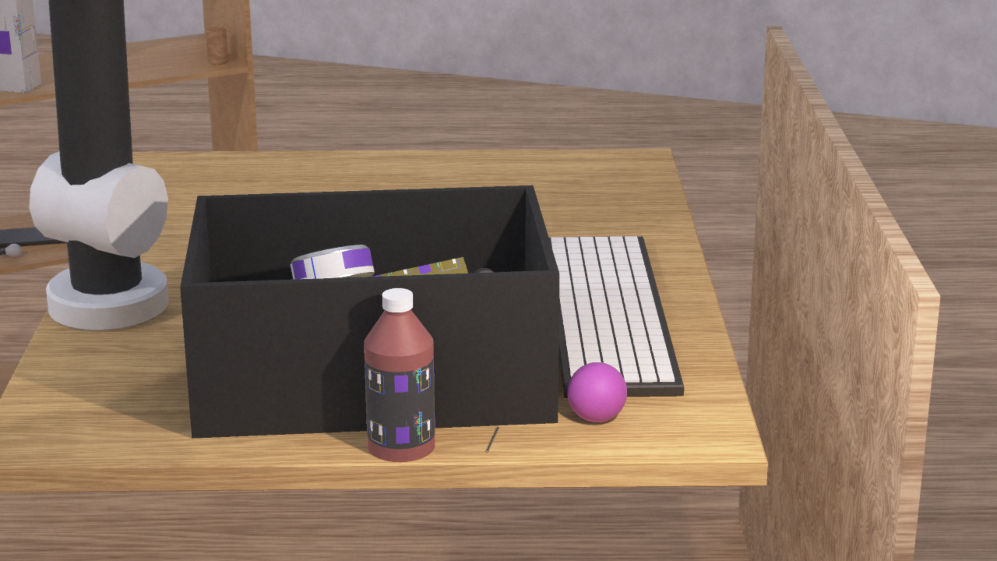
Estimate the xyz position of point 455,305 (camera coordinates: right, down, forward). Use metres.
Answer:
(-0.044, 0.025, 1.838)

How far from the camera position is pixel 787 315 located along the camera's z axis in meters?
2.49

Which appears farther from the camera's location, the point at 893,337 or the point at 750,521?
the point at 750,521

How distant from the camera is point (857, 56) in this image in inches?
191.57

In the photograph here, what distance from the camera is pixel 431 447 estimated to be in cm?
184.0

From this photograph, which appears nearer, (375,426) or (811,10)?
(375,426)

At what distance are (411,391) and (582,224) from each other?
26.89 inches

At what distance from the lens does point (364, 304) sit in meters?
1.83

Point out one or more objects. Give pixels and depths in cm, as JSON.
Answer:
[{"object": "can", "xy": [334, 263], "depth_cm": 187.9}, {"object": "bottle", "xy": [399, 382], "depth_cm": 179.0}]

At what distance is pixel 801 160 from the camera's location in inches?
93.63

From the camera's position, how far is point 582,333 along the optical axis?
6.782 ft

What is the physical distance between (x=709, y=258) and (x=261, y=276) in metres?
2.05

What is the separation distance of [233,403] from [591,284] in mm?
525

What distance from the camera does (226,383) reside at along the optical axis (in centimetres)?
185.1

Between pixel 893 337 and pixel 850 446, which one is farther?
pixel 850 446

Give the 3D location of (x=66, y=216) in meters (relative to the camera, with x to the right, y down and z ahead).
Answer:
(-0.495, -0.074, 2.080)

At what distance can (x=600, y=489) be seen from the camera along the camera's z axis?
10.019ft

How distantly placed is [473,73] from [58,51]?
327.2 centimetres
